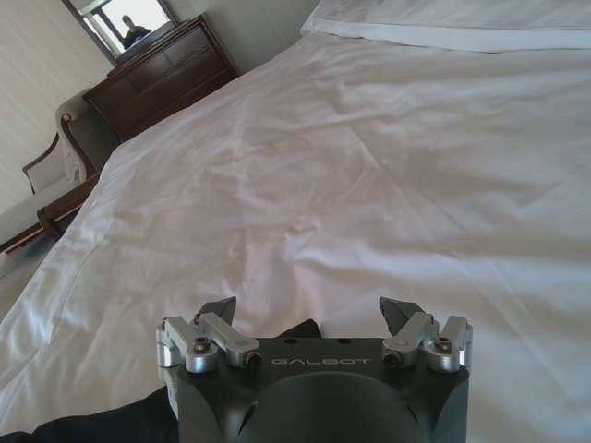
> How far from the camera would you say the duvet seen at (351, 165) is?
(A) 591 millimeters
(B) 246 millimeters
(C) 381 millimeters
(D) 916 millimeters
A
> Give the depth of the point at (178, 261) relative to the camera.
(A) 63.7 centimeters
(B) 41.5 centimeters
A
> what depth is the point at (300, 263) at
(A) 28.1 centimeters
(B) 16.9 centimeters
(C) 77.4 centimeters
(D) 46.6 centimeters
D
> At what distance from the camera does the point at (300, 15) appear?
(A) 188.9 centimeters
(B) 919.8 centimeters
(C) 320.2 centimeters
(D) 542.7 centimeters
C
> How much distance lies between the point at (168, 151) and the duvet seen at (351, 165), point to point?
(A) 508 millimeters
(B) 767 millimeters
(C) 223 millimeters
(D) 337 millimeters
B
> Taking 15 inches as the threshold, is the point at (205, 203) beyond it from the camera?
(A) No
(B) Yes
B
